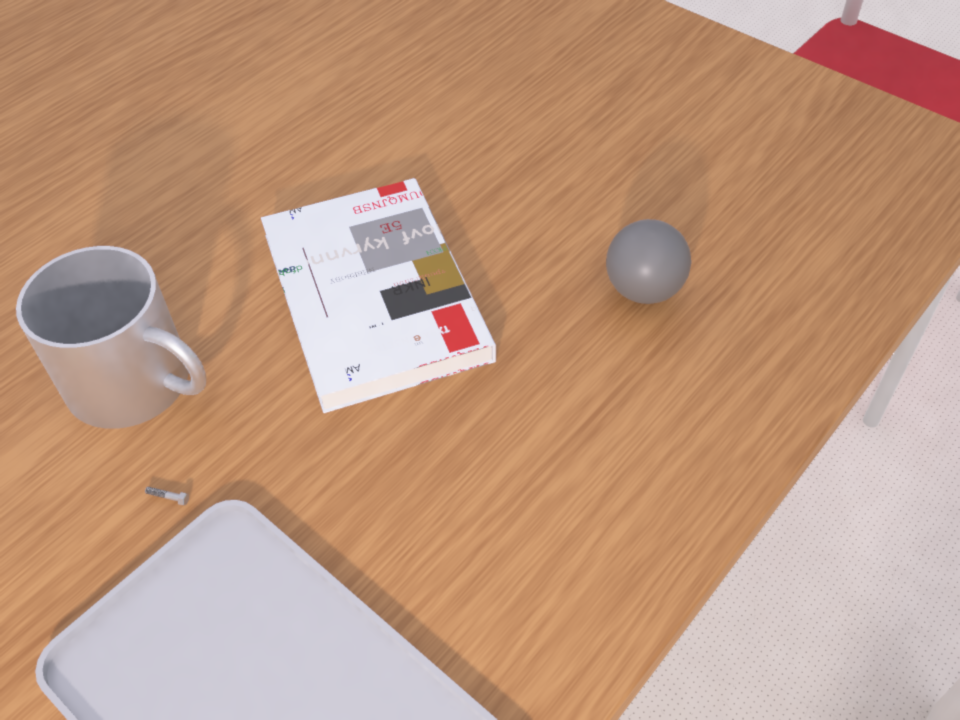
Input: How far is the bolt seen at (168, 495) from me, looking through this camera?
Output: 66.0 cm
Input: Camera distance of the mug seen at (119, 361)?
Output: 65.3 cm
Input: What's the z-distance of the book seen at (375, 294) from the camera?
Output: 74.7 cm
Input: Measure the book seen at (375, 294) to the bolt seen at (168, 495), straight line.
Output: 20.4 cm
